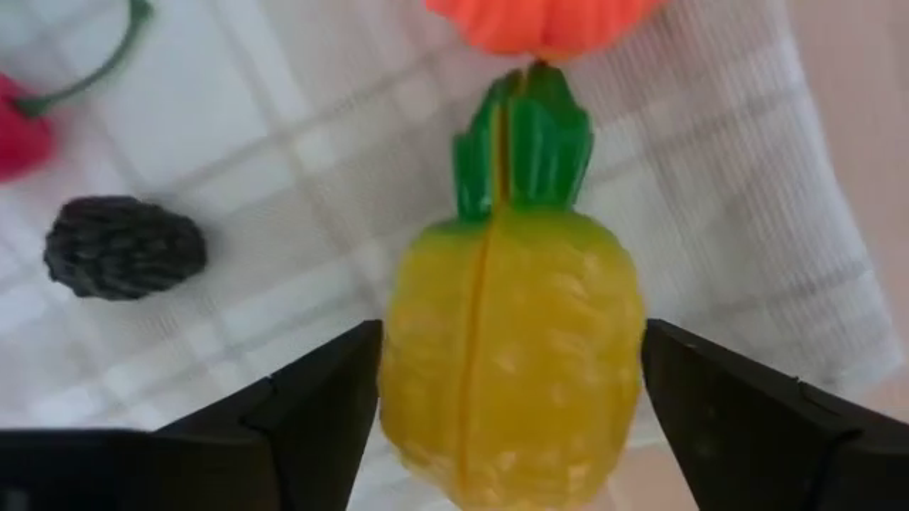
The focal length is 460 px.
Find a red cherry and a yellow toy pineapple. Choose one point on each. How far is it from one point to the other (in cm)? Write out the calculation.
Red cherry: pixel (22, 121), depth ≈ 9.3 cm
Yellow toy pineapple: pixel (507, 354), depth ≈ 7.2 cm
Difference in the image plane ≈ 10.6 cm
Depth difference = 9.3 − 7.2 = 2.1 cm
Total distance = √(difference in the image plane² + depth difference²) = √(10.6² + 2.1²) = 10.8 cm
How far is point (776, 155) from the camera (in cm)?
9.3
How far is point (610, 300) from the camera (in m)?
0.075
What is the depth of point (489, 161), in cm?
7.9
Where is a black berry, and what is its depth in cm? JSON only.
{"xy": [124, 244], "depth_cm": 9.0}
